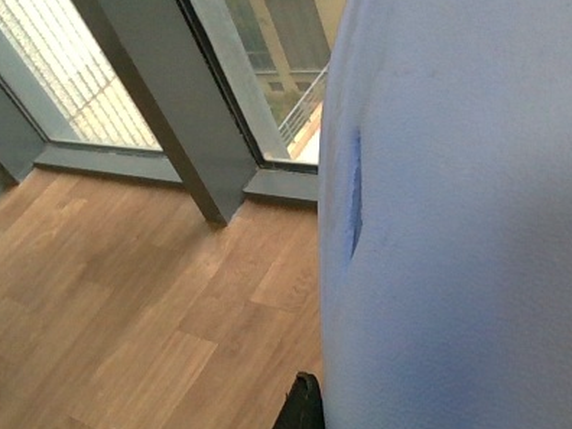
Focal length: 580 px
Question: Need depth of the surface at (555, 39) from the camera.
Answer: 89mm.

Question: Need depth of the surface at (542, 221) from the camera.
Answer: 72mm.

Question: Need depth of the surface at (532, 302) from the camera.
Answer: 68mm.

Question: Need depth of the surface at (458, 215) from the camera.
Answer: 76mm.

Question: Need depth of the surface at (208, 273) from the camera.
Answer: 1131mm.

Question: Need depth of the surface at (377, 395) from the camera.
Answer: 70mm.

